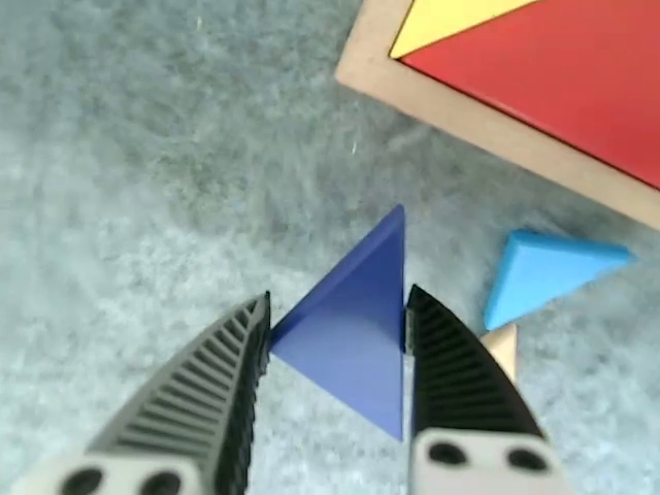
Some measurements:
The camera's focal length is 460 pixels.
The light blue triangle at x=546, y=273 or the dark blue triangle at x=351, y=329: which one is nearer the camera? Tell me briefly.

Going with the dark blue triangle.

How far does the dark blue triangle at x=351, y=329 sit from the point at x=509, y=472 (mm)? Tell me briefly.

About 55 mm, straight-line.

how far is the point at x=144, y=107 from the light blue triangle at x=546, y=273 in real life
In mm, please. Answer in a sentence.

It's about 125 mm.

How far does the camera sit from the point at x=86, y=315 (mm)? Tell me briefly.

About 157 mm.

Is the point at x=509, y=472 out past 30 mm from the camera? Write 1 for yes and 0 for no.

1

